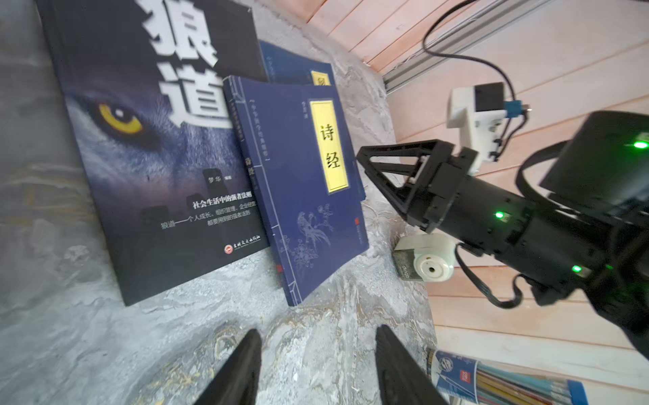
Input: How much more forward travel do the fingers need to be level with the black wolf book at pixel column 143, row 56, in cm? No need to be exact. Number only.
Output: 11
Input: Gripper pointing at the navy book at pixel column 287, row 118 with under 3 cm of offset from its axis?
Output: No.
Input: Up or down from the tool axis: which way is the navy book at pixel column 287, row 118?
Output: up
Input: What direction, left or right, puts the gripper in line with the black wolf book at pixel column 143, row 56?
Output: left
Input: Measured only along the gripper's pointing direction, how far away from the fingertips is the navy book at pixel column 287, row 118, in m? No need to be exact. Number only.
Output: 0.16
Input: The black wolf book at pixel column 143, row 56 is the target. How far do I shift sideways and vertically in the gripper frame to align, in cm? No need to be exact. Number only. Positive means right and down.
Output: [-11, -10]
